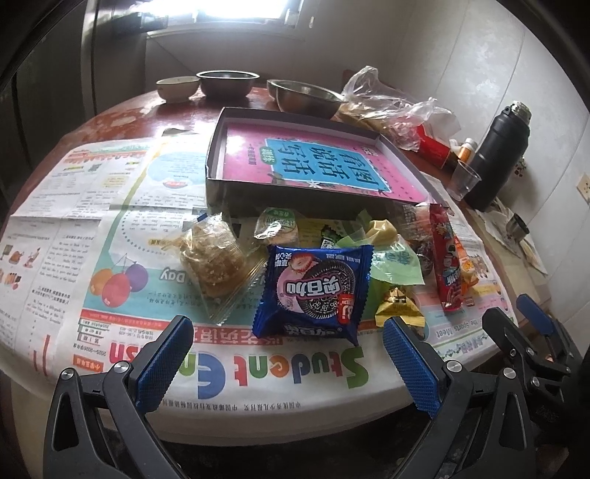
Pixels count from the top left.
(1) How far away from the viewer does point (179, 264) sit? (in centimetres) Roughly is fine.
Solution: 16 cm.
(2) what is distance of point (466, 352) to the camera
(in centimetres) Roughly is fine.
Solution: 16 cm.
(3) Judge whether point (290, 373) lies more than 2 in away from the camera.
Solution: Yes.
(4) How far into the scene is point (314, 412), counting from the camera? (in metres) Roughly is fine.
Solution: 0.12 m.
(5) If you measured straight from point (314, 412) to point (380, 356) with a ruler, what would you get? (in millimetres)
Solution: 66 mm.
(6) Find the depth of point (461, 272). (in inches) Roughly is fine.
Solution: 7 in.
